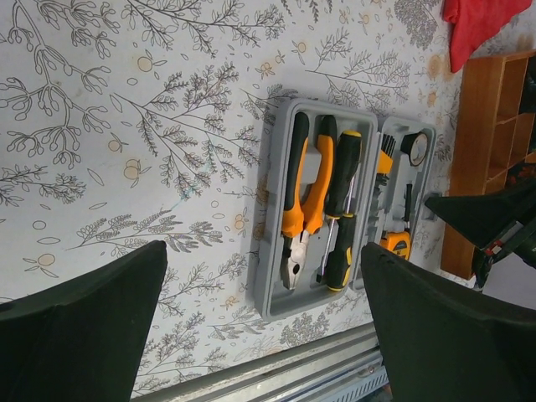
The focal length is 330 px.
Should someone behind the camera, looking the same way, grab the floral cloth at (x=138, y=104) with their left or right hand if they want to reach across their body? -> Right
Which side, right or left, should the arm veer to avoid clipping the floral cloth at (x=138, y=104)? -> Right
